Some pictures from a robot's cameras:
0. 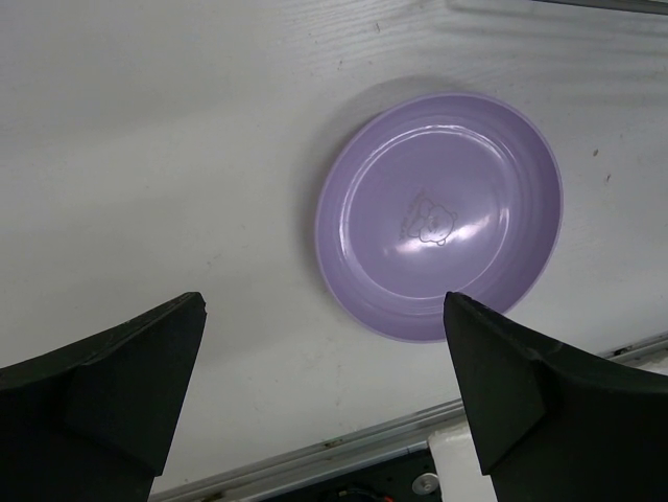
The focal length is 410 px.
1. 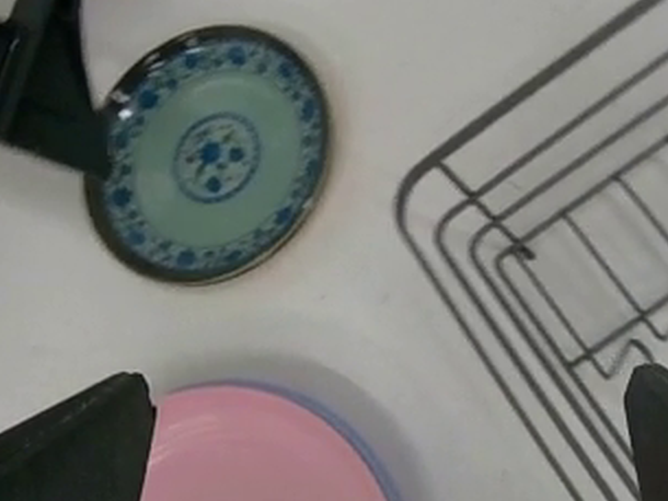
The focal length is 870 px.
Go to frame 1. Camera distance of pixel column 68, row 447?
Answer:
Pixel column 68, row 447 sits 11.8 cm from the camera.
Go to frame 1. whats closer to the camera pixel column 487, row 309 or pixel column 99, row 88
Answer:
Comparing pixel column 487, row 309 with pixel column 99, row 88, the nearer to the camera is pixel column 487, row 309.
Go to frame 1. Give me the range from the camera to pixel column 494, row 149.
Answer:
The camera sees pixel column 494, row 149 at a depth of 44.1 cm.
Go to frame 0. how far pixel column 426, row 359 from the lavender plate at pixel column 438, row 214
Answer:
The Euclidean distance from pixel column 426, row 359 to the lavender plate at pixel column 438, row 214 measures 14.0 cm.
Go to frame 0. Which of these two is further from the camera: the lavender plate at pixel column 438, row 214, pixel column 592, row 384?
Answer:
As for the lavender plate at pixel column 438, row 214 and pixel column 592, row 384, the farther away is the lavender plate at pixel column 438, row 214.
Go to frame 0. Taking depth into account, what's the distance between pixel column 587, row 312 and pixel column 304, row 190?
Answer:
The vector from pixel column 587, row 312 to pixel column 304, row 190 has a length of 29.5 cm.
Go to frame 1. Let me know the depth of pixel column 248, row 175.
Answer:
The estimated depth of pixel column 248, row 175 from the camera is 48.0 cm.
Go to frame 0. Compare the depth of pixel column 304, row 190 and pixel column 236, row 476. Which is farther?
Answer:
Of pixel column 304, row 190 and pixel column 236, row 476, the more distant from the viewpoint is pixel column 236, row 476.
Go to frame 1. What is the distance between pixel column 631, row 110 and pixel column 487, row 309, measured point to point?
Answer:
The actual distance between pixel column 631, row 110 and pixel column 487, row 309 is close to 12.2 cm.
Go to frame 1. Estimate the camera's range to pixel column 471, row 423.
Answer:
The range from the camera to pixel column 471, row 423 is 40.8 cm.
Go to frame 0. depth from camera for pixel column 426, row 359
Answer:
Seen from the camera, pixel column 426, row 359 lies at a depth of 38.1 cm.
